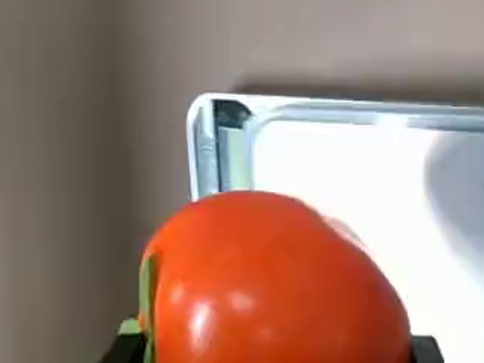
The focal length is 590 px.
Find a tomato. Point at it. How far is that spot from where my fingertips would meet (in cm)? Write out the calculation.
Where the fingertips would meet: pixel (279, 352), depth ≈ 15.6 cm
Tomato: pixel (281, 325), depth ≈ 12.6 cm
Ahead = object depth - fingertip depth = 12.6 - 15.6 = -3.0 cm
Right of the fingertips ≈ 0.2 cm
Down from the fingertips ≈ -1.6 cm
Straight-line distance = √(ahead² + right² + down²) = √((-3.0)² + 0.2² + (-1.6)²) = 3.4 cm
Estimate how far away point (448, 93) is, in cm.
24.7
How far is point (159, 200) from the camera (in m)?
0.37
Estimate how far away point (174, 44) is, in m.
0.33
